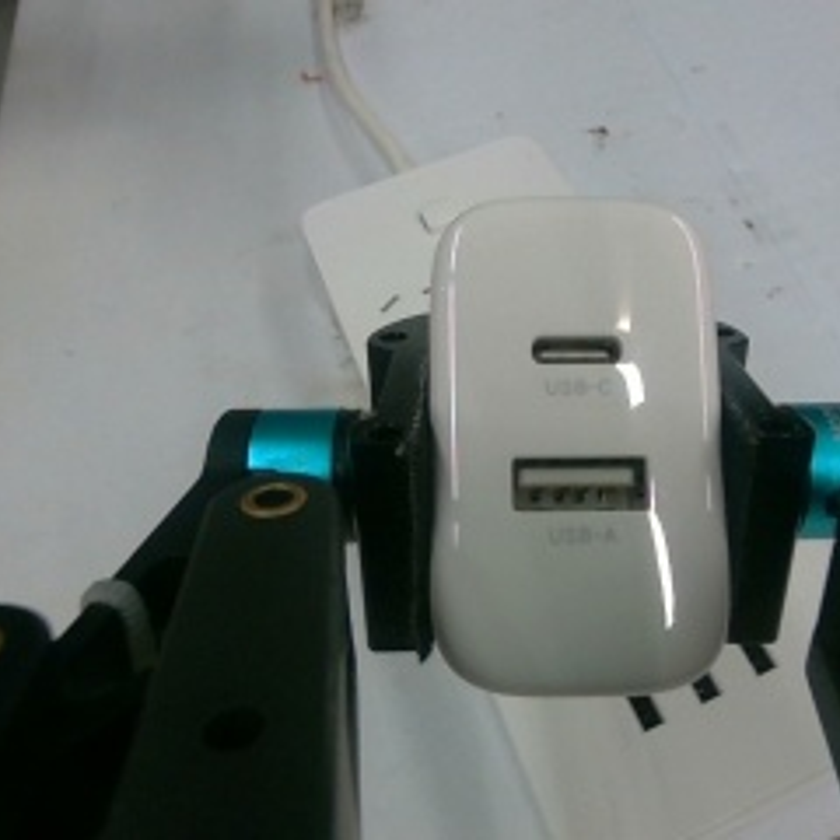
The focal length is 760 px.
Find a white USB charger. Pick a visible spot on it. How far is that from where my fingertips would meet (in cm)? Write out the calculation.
Where the fingertips would meet: pixel (549, 463), depth ~ 11.2 cm
White USB charger: pixel (572, 449), depth ~ 9.0 cm
Forward = object depth - fingertip depth = 9.0 - 11.2 = -2.2 cm
Right of the fingertips ~ 0.1 cm
Down from the fingertips ~ -0.3 cm
Distance = sqrt(forward**2 + right**2 + down**2) = sqrt((-2.2)**2 + 0.1**2 + (-0.3)**2) = 2.2 cm
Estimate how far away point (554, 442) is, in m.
0.090
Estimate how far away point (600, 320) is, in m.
0.093
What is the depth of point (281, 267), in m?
0.283
